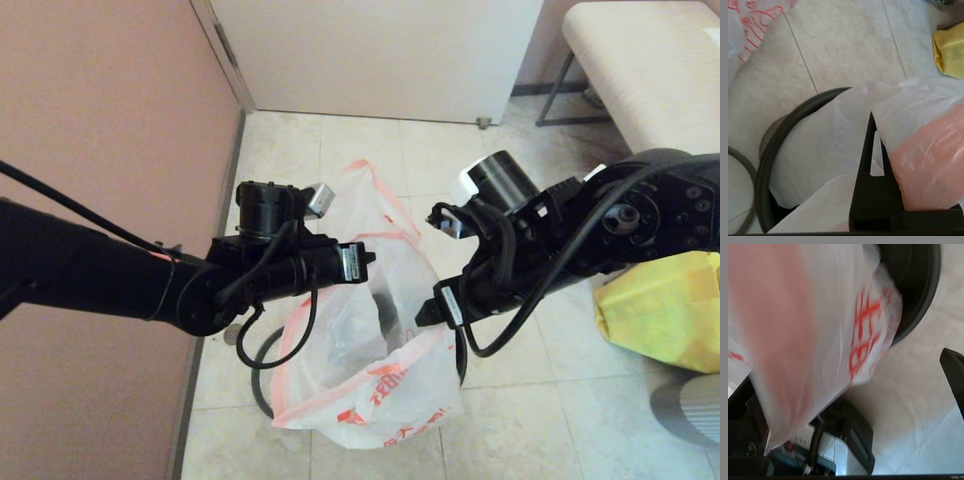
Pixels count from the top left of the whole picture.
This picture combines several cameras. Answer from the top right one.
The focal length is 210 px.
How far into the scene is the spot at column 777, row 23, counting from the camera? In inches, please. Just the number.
21.5
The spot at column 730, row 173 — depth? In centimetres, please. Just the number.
48.1
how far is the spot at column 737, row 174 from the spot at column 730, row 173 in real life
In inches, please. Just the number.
0.6
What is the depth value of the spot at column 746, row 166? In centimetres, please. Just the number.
49.0
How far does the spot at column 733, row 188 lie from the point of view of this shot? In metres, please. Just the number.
0.484
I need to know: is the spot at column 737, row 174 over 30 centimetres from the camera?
yes
